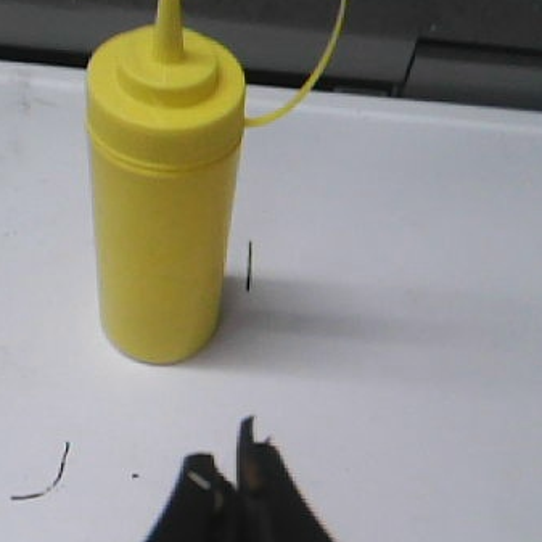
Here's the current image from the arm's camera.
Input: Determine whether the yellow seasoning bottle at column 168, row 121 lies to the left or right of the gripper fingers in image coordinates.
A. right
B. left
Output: B.
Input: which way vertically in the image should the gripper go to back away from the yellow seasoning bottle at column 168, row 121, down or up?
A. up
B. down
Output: B.
